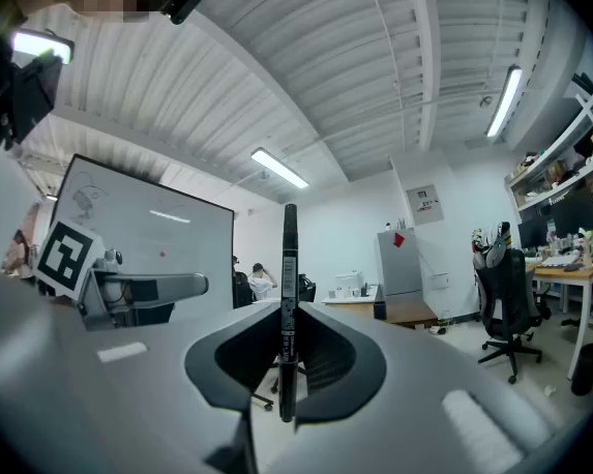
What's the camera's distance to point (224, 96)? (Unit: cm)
113.7 cm.
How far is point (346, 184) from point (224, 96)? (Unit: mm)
2432 mm.
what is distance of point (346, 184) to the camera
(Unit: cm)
284.0 cm.
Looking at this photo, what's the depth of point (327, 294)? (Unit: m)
2.819 m.
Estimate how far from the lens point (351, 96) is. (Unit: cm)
126.7 cm.
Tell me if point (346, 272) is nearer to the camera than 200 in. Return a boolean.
True
